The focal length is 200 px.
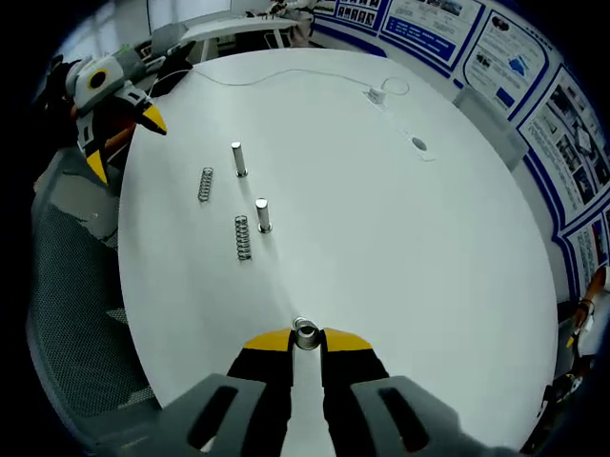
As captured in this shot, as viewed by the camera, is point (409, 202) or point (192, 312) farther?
point (409, 202)

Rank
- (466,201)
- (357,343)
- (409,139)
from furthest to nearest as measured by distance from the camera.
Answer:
1. (409,139)
2. (466,201)
3. (357,343)

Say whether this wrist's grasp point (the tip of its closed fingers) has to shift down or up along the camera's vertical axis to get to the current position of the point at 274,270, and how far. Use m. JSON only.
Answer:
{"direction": "up", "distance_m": 0.022}

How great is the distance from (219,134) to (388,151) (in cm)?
30.5

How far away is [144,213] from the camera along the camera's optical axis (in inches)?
8.75

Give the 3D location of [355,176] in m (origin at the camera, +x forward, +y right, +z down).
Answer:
(0.291, 0.072, -0.089)

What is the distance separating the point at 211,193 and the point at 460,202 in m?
0.443

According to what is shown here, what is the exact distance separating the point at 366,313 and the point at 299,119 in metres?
0.340

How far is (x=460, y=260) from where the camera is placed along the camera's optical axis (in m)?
0.262

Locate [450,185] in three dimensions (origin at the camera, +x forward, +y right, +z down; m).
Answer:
(0.328, 0.290, -0.103)

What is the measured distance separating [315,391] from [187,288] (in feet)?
0.612

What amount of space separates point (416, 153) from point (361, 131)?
0.121 meters

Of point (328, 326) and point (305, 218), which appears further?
point (305, 218)

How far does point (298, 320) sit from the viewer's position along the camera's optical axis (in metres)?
0.197

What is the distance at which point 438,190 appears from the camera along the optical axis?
1.027ft

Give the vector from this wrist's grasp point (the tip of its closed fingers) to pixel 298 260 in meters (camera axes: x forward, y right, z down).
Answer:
(0.104, -0.015, -0.033)

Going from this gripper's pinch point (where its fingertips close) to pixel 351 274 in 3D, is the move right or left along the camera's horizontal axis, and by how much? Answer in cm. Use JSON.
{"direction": "right", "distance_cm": 4.7}

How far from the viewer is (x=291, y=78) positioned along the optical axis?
1.342 ft

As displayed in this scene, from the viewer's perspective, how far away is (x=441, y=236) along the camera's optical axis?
0.896 ft

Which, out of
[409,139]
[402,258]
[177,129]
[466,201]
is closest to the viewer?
[402,258]

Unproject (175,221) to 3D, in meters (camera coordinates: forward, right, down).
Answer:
(0.226, -0.176, -0.019)

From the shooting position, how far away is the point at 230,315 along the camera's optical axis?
19.4 centimetres

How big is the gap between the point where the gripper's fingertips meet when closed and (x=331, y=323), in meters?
0.090

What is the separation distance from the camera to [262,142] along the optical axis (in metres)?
0.296

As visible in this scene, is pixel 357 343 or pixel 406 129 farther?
pixel 406 129

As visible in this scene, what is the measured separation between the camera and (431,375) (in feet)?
0.612

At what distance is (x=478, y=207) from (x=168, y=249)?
0.573 meters
